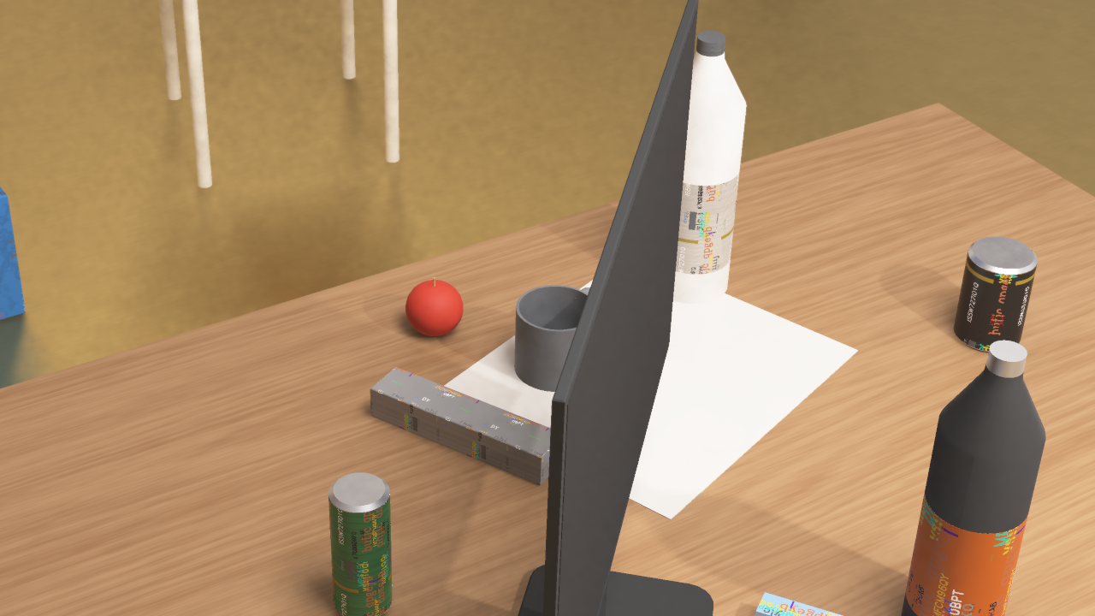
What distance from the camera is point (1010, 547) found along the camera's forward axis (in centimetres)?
155.0

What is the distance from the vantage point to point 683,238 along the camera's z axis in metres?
2.031

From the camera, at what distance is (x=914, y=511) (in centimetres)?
179.1

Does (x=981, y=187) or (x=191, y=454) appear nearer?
(x=191, y=454)

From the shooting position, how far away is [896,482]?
1826mm

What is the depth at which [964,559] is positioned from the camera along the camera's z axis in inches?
61.01

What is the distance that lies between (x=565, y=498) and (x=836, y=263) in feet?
3.535

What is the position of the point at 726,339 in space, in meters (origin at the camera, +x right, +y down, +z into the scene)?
(0.198, 0.034, 2.021)

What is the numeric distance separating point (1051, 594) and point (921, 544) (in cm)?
19.6

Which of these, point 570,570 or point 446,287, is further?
point 446,287

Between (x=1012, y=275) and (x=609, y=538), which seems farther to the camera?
(x=1012, y=275)

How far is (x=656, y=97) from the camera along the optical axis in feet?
4.612

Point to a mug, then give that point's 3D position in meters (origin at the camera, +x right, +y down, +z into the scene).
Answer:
[541,343], at (-0.007, 0.037, 1.899)

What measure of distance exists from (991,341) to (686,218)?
360 mm

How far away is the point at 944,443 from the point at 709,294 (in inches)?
23.32

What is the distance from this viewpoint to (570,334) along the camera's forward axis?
6.206 ft

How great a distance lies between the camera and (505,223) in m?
3.526

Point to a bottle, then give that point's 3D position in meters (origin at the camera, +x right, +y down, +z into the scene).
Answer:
[977,494], at (0.354, 0.153, 1.509)

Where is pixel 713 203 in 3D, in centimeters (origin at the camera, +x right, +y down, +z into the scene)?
(18.1, -11.5, 200.4)
